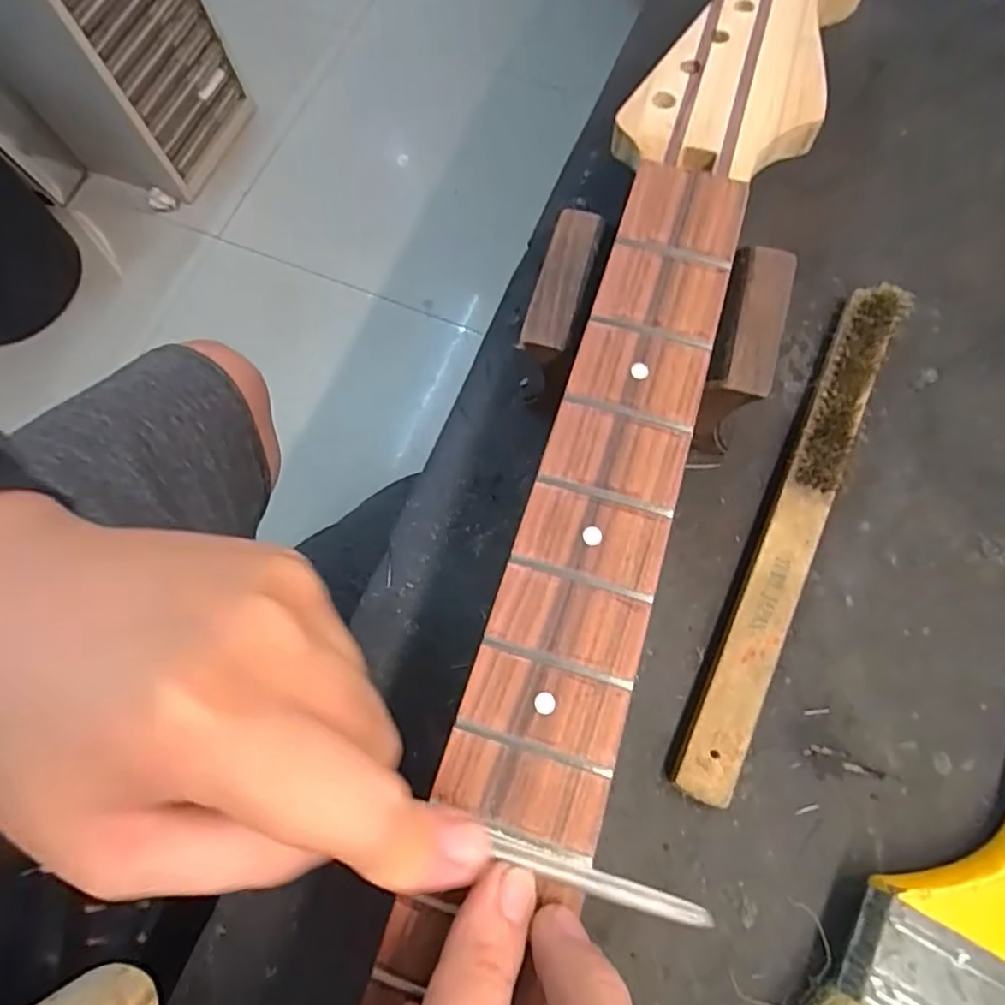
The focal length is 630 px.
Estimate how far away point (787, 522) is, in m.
0.249
